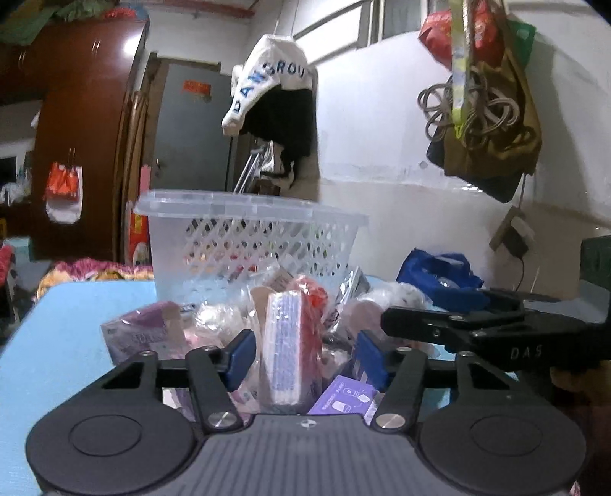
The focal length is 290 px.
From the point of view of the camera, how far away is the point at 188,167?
2432mm

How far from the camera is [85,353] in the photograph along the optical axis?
192mm

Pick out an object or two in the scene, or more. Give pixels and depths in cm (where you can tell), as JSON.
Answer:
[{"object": "purple box", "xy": [343, 395], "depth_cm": 15.7}, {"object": "pink packet", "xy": [141, 332], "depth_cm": 17.8}, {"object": "blue bag", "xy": [438, 275]}, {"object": "light blue table", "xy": [57, 343]}, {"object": "upright white-and-purple packet", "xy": [284, 347], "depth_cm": 16.1}, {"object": "clear plastic lattice basket", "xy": [251, 244]}]

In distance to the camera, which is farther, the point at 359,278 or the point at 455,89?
the point at 455,89

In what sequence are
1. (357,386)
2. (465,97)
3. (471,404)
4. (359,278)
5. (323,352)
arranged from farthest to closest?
(465,97), (359,278), (323,352), (357,386), (471,404)

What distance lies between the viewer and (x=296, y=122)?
1.315 metres

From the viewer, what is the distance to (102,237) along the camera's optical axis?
6.160 ft

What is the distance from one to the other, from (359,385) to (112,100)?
2.546 metres

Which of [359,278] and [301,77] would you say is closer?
[359,278]

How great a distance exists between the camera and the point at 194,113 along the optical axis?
2268 millimetres

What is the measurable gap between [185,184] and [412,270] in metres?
2.377

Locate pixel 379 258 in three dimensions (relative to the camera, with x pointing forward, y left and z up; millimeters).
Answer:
(1075, -284, 48)

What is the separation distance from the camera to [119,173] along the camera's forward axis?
1.962 meters

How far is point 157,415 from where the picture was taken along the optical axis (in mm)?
56

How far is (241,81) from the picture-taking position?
1100mm

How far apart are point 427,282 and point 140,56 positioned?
2978 mm

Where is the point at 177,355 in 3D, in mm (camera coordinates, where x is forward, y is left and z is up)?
(183, 91, -61)

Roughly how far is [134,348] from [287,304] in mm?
120
